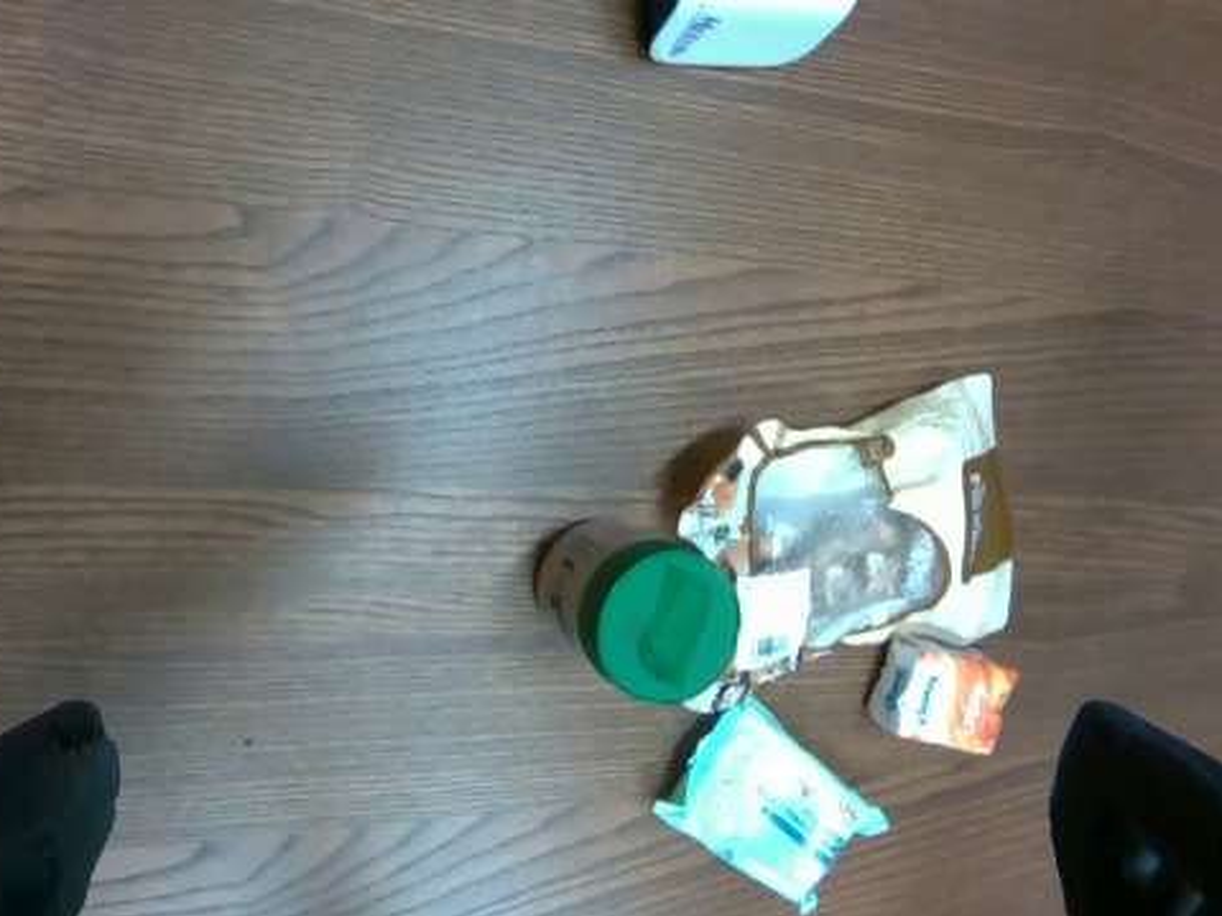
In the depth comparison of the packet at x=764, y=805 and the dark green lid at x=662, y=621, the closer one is the dark green lid.
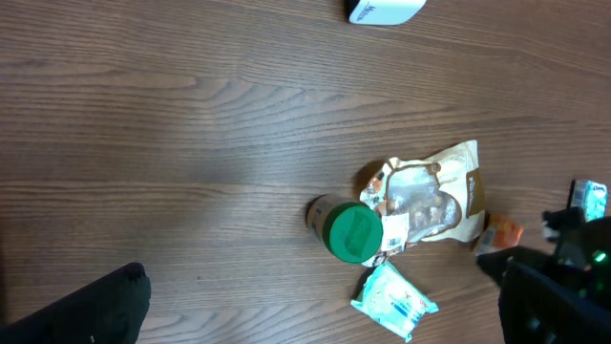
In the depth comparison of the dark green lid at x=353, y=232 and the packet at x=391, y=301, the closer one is the dark green lid.
